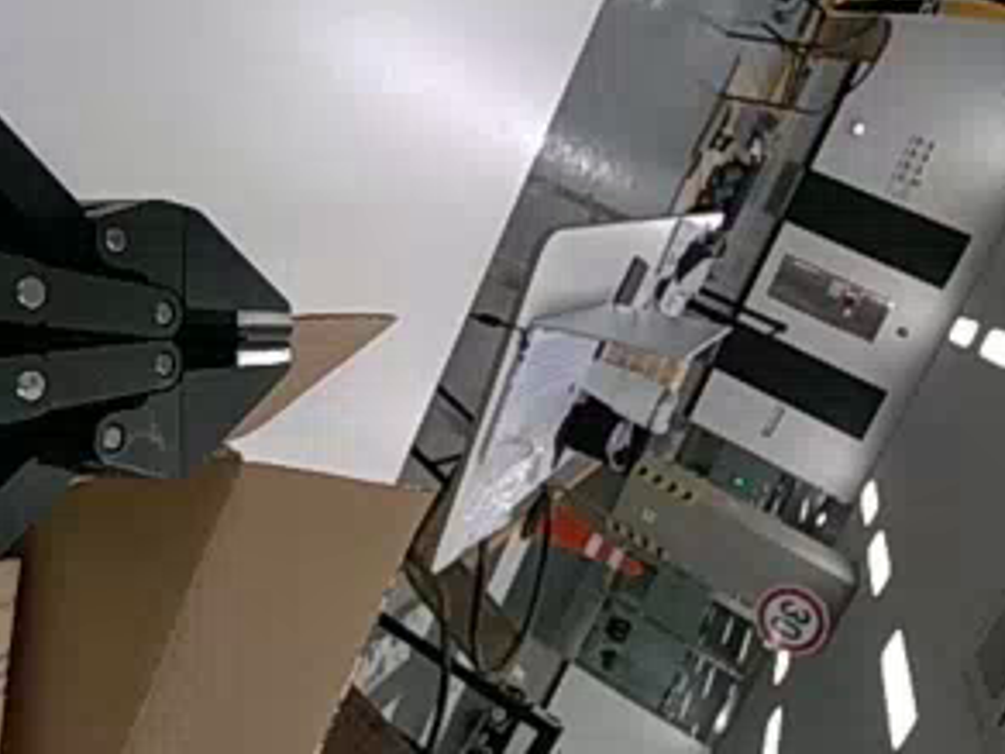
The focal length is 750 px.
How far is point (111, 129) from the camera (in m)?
0.280
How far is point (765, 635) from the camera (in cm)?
476.2
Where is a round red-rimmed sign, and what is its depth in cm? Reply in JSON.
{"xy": [793, 621], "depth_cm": 470.1}
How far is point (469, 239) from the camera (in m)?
0.563
